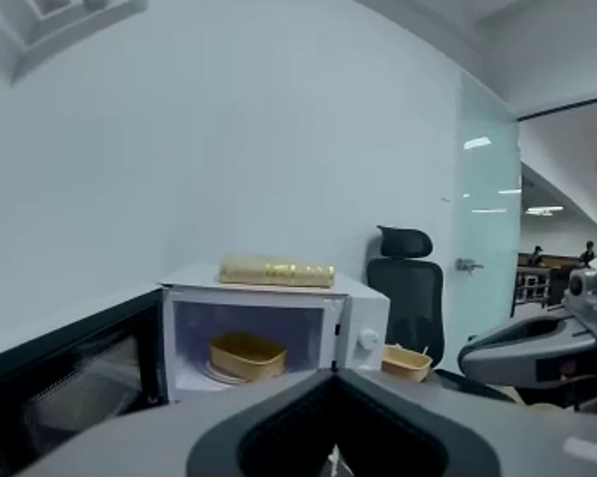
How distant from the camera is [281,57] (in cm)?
108.9

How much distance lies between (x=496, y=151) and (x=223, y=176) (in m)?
1.903

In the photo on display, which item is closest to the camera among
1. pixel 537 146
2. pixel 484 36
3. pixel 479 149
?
pixel 479 149

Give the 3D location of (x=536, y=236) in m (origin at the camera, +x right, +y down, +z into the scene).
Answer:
(4.141, -0.067, 3.380)

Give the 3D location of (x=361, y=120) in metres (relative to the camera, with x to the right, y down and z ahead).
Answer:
(0.309, -0.610, 1.228)

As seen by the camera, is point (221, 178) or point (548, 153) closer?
point (221, 178)

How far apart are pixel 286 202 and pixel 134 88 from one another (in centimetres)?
80.0

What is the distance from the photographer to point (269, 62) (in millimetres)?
1072

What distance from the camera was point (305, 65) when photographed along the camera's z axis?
1125 millimetres

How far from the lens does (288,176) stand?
112.3 centimetres

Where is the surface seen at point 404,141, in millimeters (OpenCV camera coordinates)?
(579, -556, 1313)

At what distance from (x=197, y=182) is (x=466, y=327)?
1.802 meters

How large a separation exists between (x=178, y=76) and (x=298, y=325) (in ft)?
3.541

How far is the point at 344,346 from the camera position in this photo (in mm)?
465

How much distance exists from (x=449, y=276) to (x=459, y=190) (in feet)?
1.842

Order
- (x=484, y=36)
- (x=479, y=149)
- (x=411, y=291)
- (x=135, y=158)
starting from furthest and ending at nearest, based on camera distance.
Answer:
(x=484, y=36) > (x=479, y=149) > (x=411, y=291) > (x=135, y=158)

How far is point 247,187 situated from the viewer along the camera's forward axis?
1071 mm

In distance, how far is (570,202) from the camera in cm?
260.9

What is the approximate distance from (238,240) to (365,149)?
0.758m

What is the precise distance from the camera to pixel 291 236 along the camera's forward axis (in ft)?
3.733

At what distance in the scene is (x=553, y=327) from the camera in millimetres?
144

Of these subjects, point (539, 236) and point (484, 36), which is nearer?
point (484, 36)

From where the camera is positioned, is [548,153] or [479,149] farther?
[548,153]
